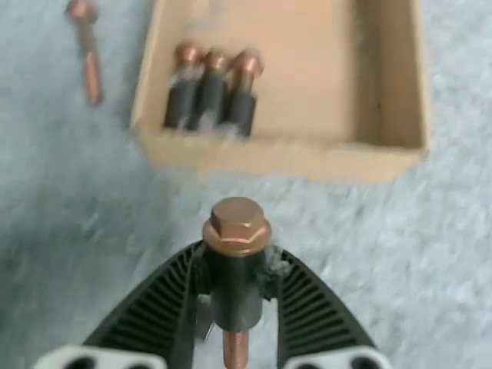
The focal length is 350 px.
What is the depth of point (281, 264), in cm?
10.5
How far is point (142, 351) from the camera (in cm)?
7.8
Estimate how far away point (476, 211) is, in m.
0.23
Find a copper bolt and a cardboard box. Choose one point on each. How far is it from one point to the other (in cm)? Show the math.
Copper bolt: at (236, 342), depth ≈ 12.1 cm
Cardboard box: at (342, 115), depth ≈ 24.2 cm
Offset in the image plane ≈ 12.3 cm
Depth offset = 24.2 - 12.1 = 12.1 cm
Straight-line distance = sqrt(offset in the image plane^2 + depth offset^2) = sqrt(12.3^2 + 12.1^2) = 17.3 cm
